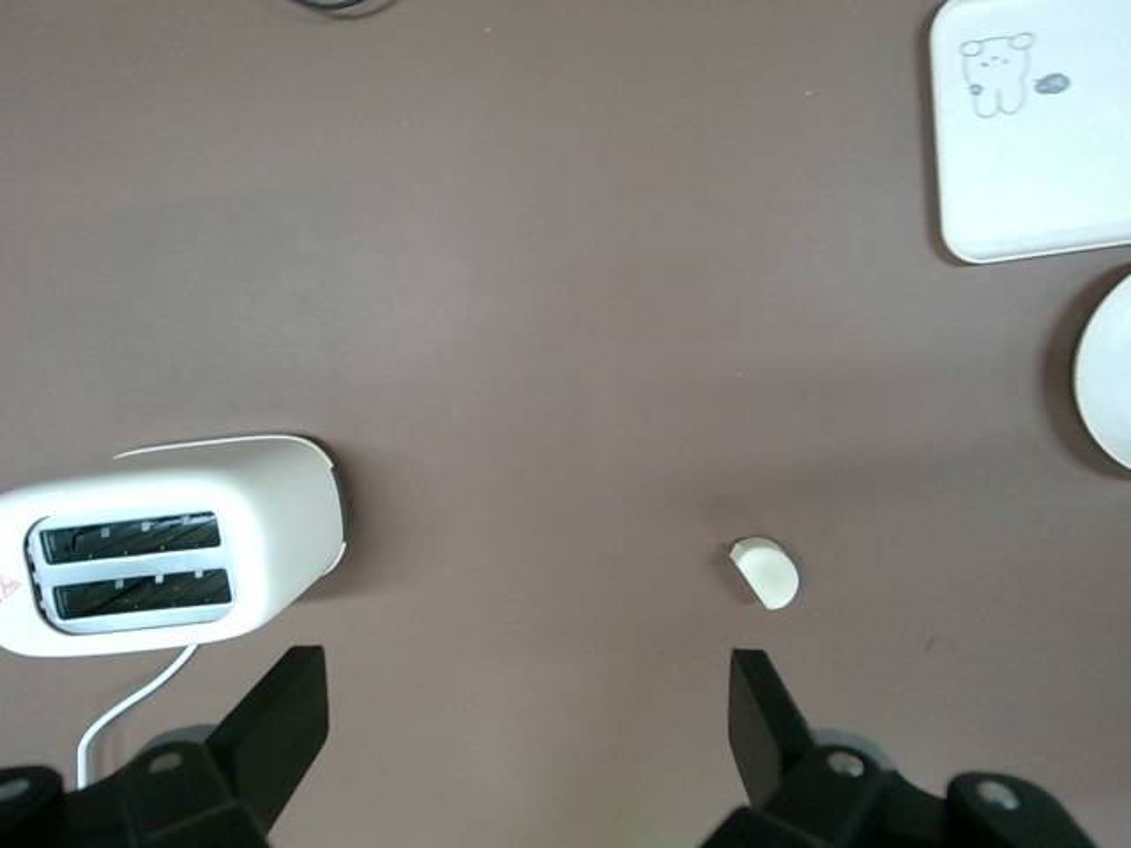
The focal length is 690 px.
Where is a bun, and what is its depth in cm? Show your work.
Position in the image: (767, 573)
Endpoints: (746, 539), (790, 601)
Apparent size = sqrt((790 - 746)^2 + (601 - 539)^2) = 76 px
Physical size ≈ 6.5 cm
Distance from the camera = focal length * physical size / apparent size = 690 * 6.5 / 76 = 59.0 cm
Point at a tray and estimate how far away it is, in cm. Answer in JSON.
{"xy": [1034, 133], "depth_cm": 57.6}
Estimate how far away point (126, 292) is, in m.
0.613
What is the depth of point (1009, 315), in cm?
60.0
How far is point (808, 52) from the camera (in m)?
0.575
